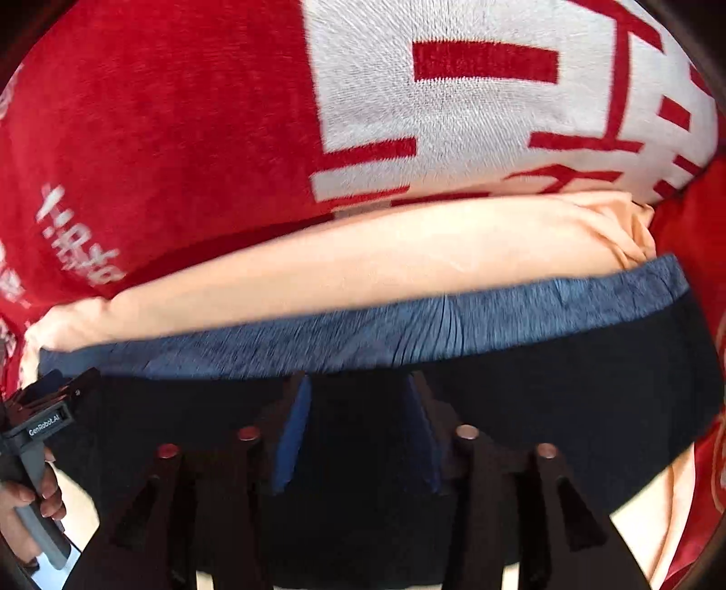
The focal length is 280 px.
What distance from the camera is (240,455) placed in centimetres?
6.7

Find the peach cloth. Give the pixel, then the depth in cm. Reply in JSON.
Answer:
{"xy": [363, 263], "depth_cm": 16.2}

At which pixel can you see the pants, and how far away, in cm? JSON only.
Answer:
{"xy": [567, 409], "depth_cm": 11.7}

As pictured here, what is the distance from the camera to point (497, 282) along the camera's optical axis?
0.157m

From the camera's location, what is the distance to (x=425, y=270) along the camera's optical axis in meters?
0.160

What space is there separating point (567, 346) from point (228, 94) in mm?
219

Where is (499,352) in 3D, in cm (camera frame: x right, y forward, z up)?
(8.2, 14.5, -2.5)

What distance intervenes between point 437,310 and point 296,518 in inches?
5.66

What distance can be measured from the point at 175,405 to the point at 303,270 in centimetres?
13.6

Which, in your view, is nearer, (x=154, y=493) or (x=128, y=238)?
(x=154, y=493)

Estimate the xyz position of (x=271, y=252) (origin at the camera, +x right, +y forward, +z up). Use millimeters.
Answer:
(-54, 165, 35)

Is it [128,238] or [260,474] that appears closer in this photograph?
[260,474]

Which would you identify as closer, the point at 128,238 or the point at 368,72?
the point at 368,72

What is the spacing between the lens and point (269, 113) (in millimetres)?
88

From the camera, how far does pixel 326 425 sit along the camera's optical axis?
0.468 feet

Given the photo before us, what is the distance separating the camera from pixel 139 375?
7.06 inches

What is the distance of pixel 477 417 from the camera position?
0.128 m

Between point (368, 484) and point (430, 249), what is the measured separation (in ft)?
0.437

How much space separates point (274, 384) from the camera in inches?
6.30
